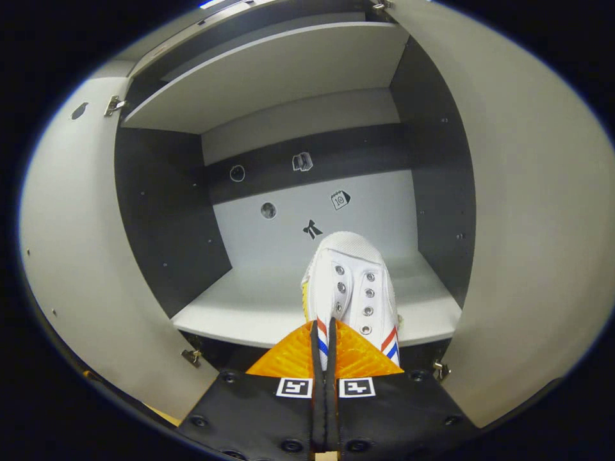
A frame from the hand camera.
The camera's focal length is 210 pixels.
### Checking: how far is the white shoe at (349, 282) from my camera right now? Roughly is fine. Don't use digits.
Fifteen centimetres.

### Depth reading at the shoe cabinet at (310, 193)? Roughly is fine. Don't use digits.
Forty-seven centimetres.

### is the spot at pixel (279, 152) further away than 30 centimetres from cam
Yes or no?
Yes.

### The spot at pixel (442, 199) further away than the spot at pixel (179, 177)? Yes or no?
No.

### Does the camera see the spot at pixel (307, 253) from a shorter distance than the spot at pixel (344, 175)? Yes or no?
No.

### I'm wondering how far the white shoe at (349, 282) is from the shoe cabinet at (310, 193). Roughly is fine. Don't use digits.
Thirty-five centimetres.

